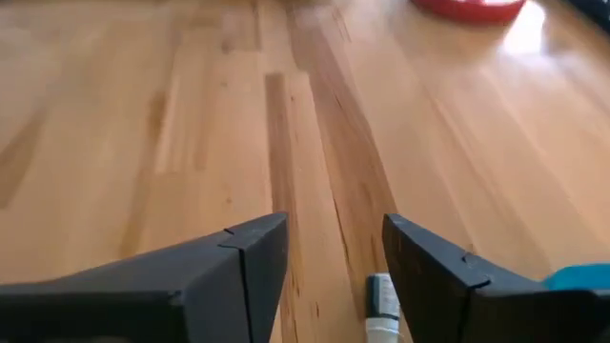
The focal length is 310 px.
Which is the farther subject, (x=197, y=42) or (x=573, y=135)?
(x=197, y=42)

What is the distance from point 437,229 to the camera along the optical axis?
21.2 cm

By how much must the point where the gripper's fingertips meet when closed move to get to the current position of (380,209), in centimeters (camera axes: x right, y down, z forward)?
(3.9, 0.8, 11.1)

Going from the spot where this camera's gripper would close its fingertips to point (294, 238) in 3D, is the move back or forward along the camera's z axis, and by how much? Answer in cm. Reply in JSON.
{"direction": "forward", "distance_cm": 9.5}

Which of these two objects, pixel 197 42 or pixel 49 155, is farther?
pixel 197 42

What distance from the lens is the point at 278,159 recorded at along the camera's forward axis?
0.243 m

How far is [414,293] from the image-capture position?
0.264 feet

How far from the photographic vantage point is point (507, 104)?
291 mm

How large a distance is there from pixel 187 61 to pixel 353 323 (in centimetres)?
28.6

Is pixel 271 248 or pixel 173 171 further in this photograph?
pixel 173 171

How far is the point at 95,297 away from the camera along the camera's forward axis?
0.035 metres

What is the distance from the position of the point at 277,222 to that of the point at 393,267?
38 millimetres

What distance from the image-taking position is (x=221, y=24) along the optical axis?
35.9 cm

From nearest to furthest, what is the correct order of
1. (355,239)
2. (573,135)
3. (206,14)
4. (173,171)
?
(355,239)
(173,171)
(573,135)
(206,14)

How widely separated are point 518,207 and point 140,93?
1.086 feet

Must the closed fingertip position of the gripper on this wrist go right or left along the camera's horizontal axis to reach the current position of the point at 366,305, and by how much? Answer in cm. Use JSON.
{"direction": "right", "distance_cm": 2.2}

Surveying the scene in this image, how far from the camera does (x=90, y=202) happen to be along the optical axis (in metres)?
0.216

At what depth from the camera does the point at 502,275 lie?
0.062 m

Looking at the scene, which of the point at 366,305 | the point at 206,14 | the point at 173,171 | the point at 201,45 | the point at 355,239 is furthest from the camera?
the point at 206,14

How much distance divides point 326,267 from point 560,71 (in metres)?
0.331

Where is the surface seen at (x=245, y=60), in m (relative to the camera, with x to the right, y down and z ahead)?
(-0.068, -0.115, 0.319)

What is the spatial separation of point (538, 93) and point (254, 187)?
0.290 meters

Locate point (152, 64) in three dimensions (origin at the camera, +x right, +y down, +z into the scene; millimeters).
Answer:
(-161, -109, 311)

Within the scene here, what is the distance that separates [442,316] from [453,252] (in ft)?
0.050

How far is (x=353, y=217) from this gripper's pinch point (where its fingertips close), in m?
0.108

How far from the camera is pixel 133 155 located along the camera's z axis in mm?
242

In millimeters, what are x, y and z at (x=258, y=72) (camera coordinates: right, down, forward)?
(-52, -98, 307)
